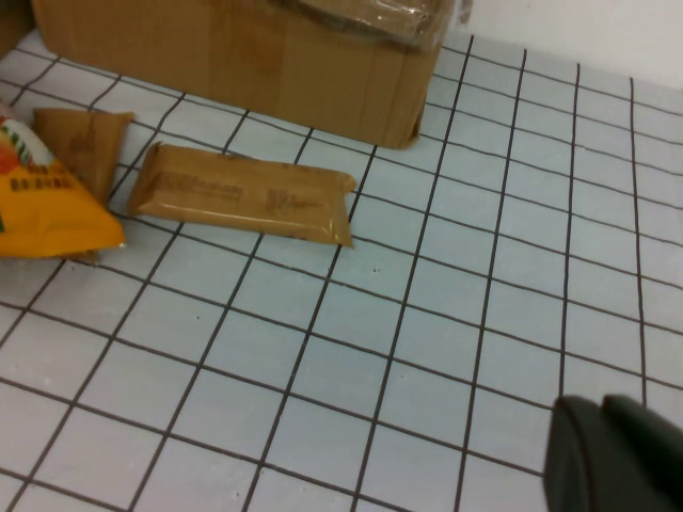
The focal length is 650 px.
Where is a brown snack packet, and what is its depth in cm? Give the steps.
Location: (186, 186)
Opposite edges: (139, 178), (345, 208)
Size in pixels = sqrt((345 - 139)**2 + (208 - 178)**2) = 208 px
Actual size ~ 12.7 cm
Distance from the camera = focal length * actual size / size in pixels = 650 * 12.7 / 208 = 39.7 cm
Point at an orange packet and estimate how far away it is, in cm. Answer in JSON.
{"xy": [50, 218], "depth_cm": 31.5}
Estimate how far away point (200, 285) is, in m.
0.37
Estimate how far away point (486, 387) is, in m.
0.36
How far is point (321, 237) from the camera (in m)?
0.40
